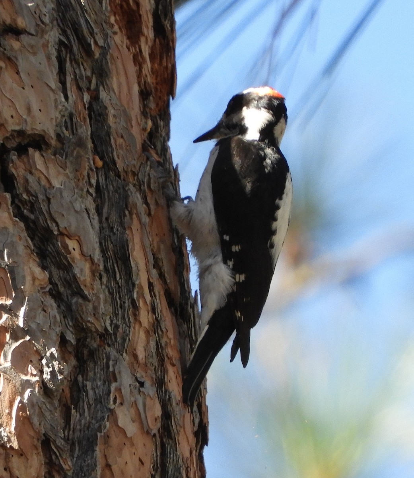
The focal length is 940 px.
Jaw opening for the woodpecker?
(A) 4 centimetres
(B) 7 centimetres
(B)

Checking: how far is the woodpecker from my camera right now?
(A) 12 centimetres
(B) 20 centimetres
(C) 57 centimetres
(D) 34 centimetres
(C)

